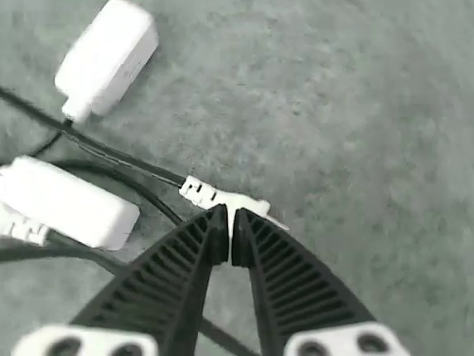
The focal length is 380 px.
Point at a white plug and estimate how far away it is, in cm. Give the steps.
Position in the image: (106, 59)
Edges: (65, 116), (141, 9)
Size in the image = sqrt((141 - 65)^2 + (116 - 9)^2) = 131 px
Physical size: about 6.1 cm
Depth = focal length * physical size / size in the image = 380 * 6.1 / 131 = 17.7 cm
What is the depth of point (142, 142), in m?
0.190
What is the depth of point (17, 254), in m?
0.174
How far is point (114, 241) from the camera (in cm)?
16.0
